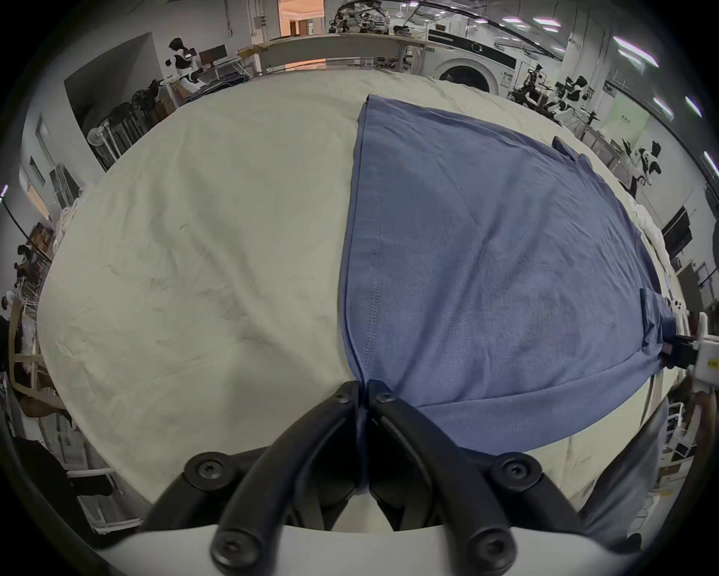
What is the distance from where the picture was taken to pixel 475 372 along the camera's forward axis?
0.434ft

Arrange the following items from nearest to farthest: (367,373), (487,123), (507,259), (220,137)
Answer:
(367,373), (507,259), (220,137), (487,123)

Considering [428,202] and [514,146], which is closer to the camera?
[428,202]

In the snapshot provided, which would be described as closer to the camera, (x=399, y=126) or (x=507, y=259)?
(x=507, y=259)

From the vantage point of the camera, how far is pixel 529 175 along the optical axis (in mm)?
213

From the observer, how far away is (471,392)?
5.11 inches

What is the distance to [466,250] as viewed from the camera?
152 millimetres

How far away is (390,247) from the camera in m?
0.148

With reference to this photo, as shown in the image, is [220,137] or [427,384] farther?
[220,137]

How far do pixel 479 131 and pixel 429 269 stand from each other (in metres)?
0.310

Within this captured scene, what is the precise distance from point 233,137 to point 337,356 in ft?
1.023

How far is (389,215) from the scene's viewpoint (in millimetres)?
160

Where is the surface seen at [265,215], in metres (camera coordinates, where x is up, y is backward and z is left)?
(0.059, -0.157, 0.077)

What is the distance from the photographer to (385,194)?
17.8cm

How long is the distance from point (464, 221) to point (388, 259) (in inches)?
3.07

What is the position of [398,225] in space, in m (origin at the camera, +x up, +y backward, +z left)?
(0.047, -0.154, -0.029)

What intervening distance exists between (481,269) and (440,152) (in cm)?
16.2

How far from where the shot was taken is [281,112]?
24.7cm

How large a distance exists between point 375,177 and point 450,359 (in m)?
0.171

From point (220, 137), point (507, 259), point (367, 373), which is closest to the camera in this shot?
point (367, 373)

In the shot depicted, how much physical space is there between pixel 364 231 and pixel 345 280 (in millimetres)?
45

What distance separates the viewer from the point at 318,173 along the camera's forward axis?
179mm

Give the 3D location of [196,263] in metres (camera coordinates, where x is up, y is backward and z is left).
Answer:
(0.020, -0.137, 0.130)
